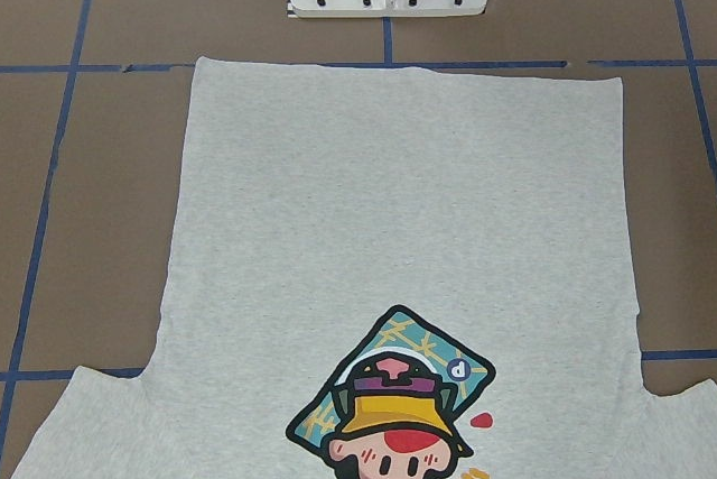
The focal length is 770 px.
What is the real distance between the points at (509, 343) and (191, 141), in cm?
45.2
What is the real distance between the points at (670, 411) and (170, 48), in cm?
75.9
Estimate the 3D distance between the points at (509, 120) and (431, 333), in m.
0.301
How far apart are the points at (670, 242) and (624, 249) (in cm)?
5.9
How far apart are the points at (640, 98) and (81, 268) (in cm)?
70.8
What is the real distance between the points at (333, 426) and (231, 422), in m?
0.105
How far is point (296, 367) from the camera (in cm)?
82.2
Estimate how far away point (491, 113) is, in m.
0.970
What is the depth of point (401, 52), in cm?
101.4
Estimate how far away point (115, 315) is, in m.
0.843
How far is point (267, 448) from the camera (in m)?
0.785
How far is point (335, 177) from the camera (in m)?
0.923
